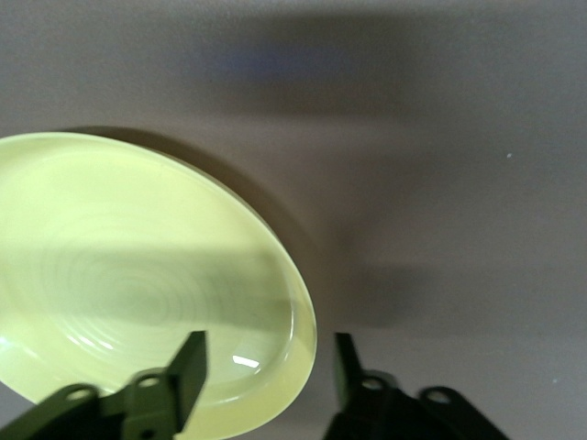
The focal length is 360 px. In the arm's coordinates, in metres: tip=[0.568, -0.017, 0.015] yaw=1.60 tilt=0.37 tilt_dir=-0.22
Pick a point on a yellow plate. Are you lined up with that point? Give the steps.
Yellow plate: at (131, 252)
Where the gripper would land: (275, 331)
Gap right in the picture ≈ -0.066 m
Gap up in the picture ≈ 0.041 m
Picture right, in the arm's axes = (cos(yaw), sin(yaw)) = (cos(1.60), sin(1.60)) = (-0.029, 1.000)
Picture up, in the arm's axes = (-sin(yaw), cos(yaw)) = (-1.000, -0.029)
Move = gap right * picture right + gap up * picture up = -0.066 * (-0.029, 1.000) + 0.041 * (-1.000, -0.029) = (-0.039, -0.067) m
Goal = tip + move = (0.568, -0.017) + (-0.039, -0.067) = (0.529, -0.084) m
Length of the move = sqrt((-0.039)^2 + (-0.067)^2) = 0.078 m
Lined up (within 0.02 m)? 0.078 >= 0.02, so no
